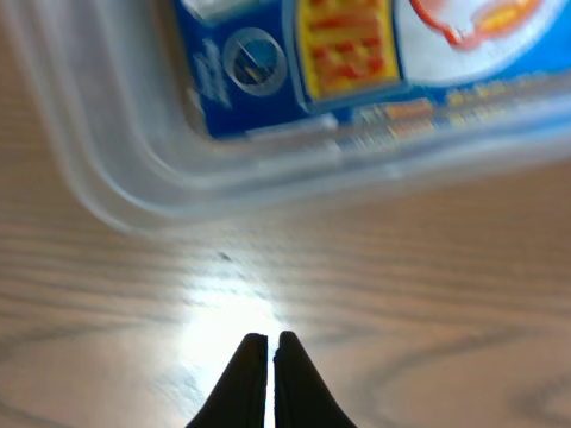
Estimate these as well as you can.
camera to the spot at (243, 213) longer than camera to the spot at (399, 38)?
yes
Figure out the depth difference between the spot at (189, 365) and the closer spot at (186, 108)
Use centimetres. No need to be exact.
3
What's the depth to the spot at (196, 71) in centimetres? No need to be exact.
14
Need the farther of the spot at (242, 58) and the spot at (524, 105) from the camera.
spot at (524, 105)
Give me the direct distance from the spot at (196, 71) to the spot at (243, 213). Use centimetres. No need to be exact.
7
